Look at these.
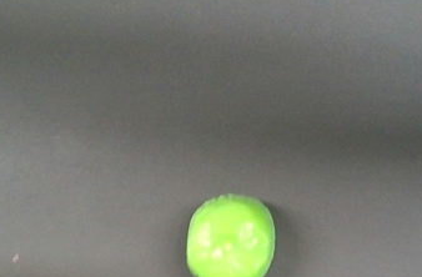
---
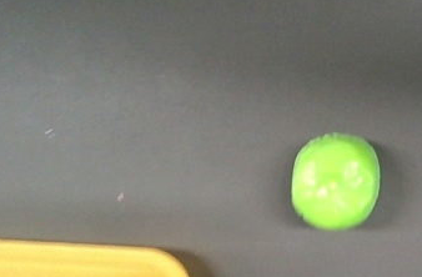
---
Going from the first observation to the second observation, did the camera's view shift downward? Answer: Yes.
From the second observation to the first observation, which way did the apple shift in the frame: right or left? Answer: Left.
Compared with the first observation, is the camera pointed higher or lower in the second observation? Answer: Lower.
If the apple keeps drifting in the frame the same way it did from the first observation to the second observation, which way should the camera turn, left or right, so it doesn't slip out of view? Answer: Right.
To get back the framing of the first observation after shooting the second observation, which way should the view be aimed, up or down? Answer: Up.
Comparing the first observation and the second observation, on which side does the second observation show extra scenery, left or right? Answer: Left.
